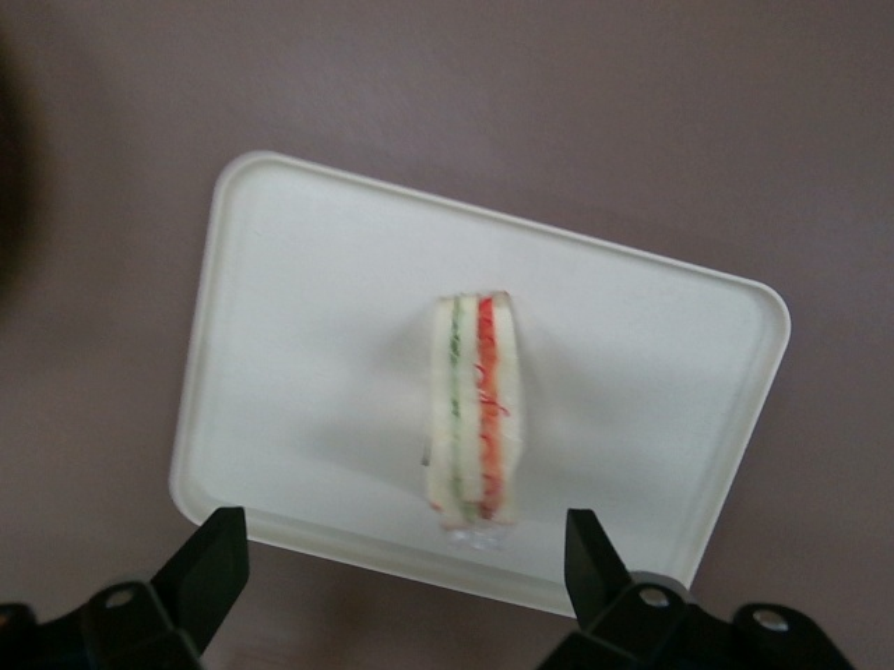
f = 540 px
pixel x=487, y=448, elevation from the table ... 0.05 m
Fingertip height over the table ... 0.21 m
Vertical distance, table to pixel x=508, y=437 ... 0.03 m
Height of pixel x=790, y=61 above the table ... 0.00 m
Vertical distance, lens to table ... 0.36 m
